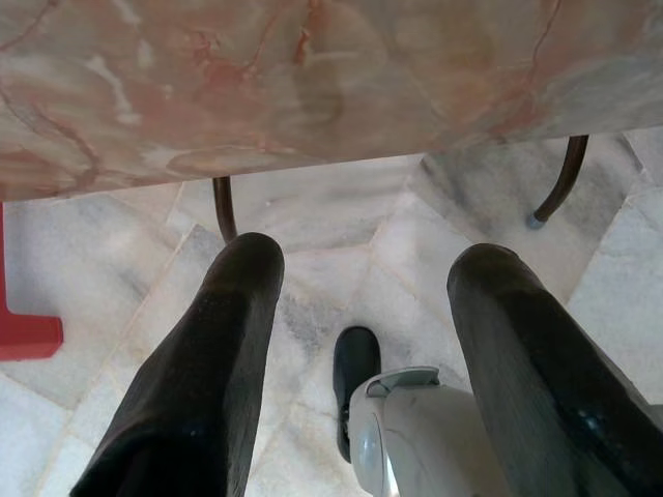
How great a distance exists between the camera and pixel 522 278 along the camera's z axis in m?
0.086

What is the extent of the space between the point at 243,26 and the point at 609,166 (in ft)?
2.351

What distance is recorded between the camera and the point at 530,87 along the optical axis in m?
0.288

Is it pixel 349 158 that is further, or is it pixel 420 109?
pixel 349 158

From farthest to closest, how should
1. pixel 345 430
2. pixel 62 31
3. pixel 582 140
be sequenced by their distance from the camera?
pixel 345 430, pixel 582 140, pixel 62 31

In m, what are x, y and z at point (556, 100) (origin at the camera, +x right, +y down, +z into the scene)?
(0.172, -0.110, 0.316)

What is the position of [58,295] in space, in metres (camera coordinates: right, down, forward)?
(-0.426, 0.080, 0.651)

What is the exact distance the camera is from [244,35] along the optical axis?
0.634 feet

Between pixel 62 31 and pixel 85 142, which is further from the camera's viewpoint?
pixel 85 142

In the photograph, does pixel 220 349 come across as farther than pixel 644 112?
No

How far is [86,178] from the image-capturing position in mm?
348

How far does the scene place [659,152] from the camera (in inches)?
27.45

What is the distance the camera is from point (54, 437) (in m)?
0.629

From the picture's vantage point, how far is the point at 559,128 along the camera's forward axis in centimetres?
37.8

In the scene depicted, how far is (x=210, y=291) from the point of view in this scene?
7.6 cm

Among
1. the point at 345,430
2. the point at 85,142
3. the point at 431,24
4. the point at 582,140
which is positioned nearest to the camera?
the point at 431,24

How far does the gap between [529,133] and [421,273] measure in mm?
323

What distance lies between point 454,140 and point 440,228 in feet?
1.031

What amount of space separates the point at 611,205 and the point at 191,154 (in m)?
0.678

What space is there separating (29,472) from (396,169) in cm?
72.7

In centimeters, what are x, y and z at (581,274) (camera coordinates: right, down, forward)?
(40.6, 4.9, 67.3)

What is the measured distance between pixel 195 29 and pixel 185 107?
7.2 cm

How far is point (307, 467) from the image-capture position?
0.631 m
